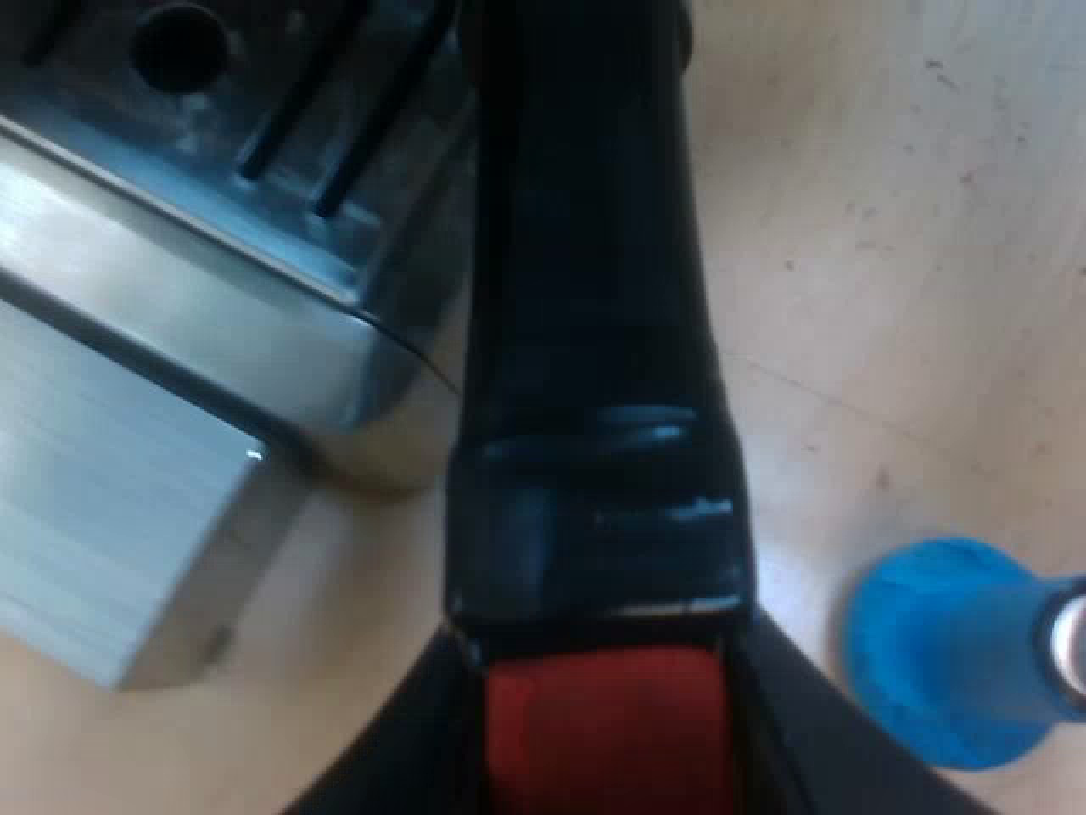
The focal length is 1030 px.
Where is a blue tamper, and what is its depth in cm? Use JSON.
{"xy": [959, 654], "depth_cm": 19.9}
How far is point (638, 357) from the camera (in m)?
0.096
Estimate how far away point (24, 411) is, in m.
0.190
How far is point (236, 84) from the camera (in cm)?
19.7
